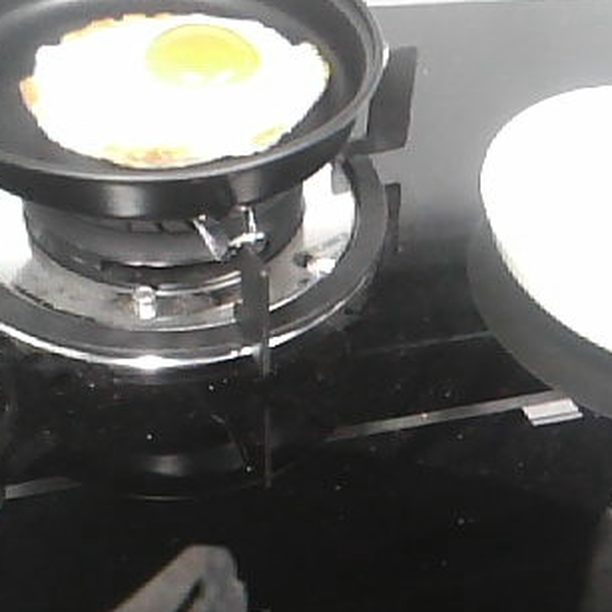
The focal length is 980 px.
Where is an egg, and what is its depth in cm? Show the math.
Pixel: (146, 92)
Edges: (20, 91), (321, 91)
Size in pixels = 321 - 20 = 301 px
Actual size ≈ 10.3 cm
Distance = focal length * actual size / size in pixels = 980 * 10.3 / 301 = 33.5 cm
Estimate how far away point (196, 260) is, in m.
0.356
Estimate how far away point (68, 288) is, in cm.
35.8
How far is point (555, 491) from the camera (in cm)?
33.4
